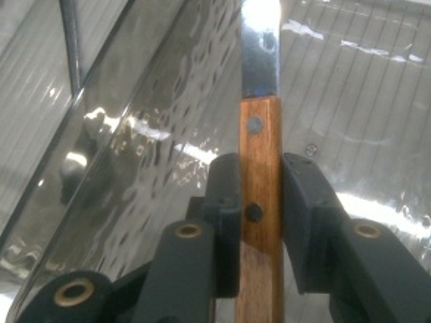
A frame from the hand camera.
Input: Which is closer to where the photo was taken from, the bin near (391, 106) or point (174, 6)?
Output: point (174, 6)
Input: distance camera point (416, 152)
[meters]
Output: 0.180 m
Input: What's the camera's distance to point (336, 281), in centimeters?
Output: 6.9 cm
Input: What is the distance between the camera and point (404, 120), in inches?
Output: 7.4 in
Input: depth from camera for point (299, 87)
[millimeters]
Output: 205 mm
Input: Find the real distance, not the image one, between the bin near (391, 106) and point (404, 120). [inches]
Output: 0.5 in
